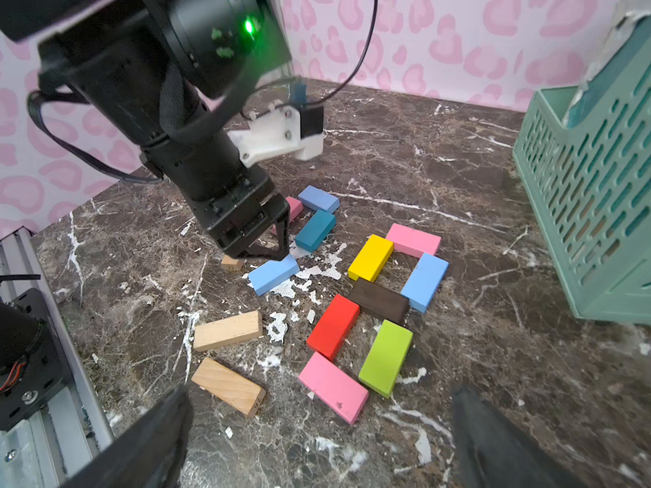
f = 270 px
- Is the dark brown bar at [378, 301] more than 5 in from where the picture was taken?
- Yes.
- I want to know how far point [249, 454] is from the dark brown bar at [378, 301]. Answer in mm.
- 179 mm.
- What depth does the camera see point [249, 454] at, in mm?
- 241 mm.
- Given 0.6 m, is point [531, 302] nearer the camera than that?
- Yes.
